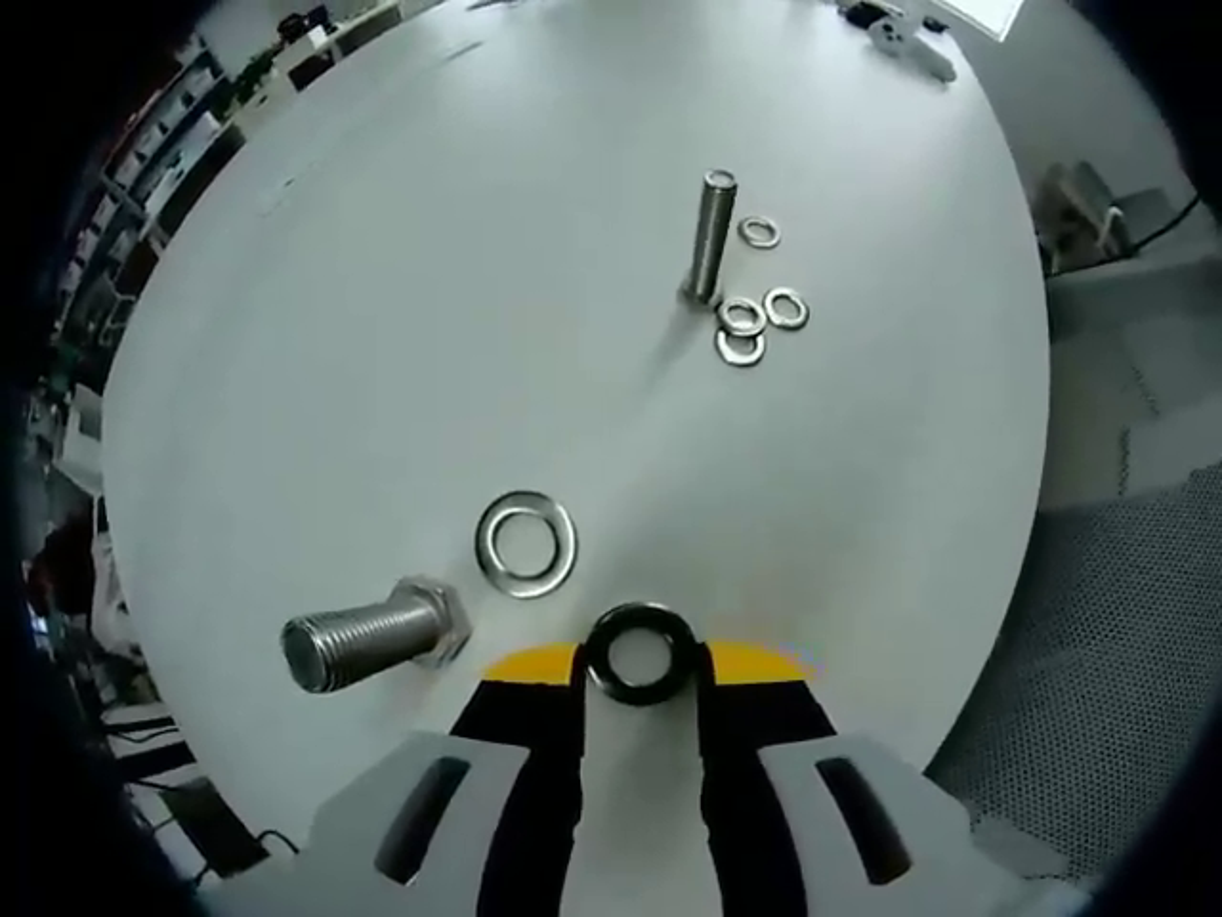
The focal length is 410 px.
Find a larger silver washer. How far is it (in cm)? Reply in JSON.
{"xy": [537, 505], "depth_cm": 13.5}
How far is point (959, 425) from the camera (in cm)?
13.8
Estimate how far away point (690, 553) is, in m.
0.132
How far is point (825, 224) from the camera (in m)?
0.157
